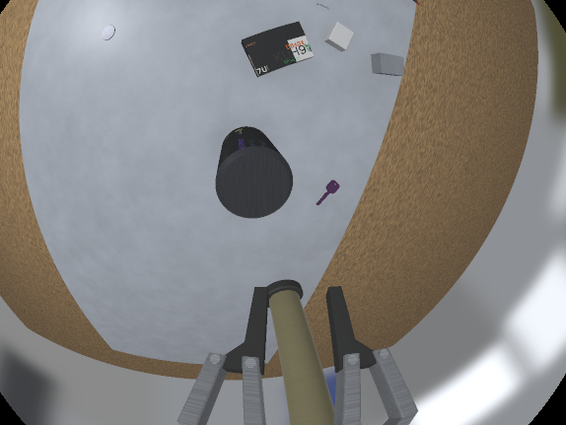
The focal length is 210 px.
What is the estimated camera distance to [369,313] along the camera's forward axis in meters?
2.370

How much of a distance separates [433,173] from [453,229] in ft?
3.685

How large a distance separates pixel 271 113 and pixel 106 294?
1.757ft

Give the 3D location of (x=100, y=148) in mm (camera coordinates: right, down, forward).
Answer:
(-263, -89, 208)

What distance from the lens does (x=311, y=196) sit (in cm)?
33.2

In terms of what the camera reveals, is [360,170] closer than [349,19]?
No

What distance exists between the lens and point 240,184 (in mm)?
164

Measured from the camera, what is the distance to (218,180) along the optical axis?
0.159 m

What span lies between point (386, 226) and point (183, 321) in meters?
1.528

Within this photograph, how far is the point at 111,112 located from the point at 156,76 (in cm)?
8.1

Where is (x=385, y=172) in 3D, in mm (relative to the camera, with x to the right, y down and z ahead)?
(675, -260, 1247)

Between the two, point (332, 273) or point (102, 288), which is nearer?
point (102, 288)

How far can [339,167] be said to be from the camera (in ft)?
1.033

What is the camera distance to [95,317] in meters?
0.389

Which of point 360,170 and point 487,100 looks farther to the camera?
point 487,100

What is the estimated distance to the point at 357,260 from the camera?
1.656m

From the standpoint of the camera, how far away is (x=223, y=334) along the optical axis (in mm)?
512

